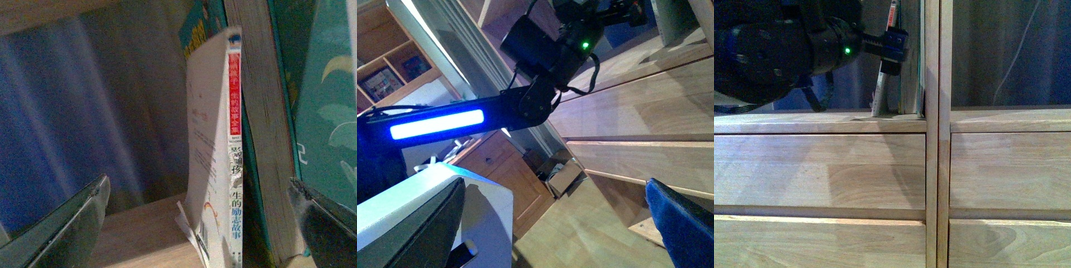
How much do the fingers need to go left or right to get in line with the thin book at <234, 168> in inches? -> I'd say 1.0 inches to the right.
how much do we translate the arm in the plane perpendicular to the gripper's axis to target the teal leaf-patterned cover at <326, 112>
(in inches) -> It needs 3.1 inches to the right and 0.7 inches up.
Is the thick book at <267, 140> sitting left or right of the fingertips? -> Right!
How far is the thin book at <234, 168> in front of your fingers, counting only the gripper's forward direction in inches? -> Roughly 1.1 inches ahead of the tips.
